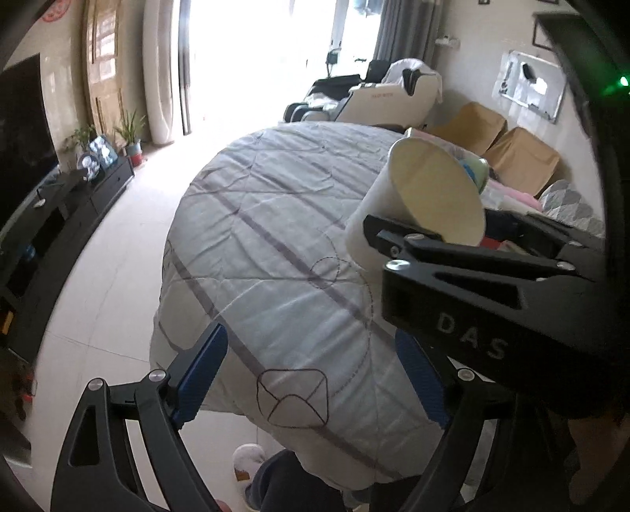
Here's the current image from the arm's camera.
Question: From the camera, how far is pixel x=207, y=214? Tell me briefly.
Answer: Pixel x=207, y=214 sits 0.201 meters from the camera.

Question: Depth to pixel x=290, y=405, please. Tell me briefly.
Answer: The camera's distance to pixel x=290, y=405 comes out to 0.113 meters.

Question: How far back from the lens is pixel x=317, y=133? Tell me briefly.
Answer: Pixel x=317, y=133 is at a depth of 0.370 meters.

Question: What's the camera's distance to pixel x=481, y=266? Tell me briefly.
Answer: The distance from the camera to pixel x=481, y=266 is 0.063 meters.

